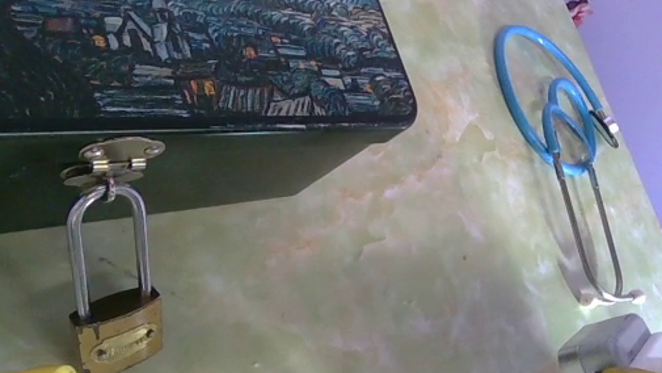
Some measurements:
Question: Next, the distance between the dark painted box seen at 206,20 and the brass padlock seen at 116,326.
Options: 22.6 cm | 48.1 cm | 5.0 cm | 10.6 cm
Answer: 10.6 cm

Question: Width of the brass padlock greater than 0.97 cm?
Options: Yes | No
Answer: Yes

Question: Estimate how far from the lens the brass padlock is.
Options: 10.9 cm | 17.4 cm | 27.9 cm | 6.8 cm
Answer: 17.4 cm

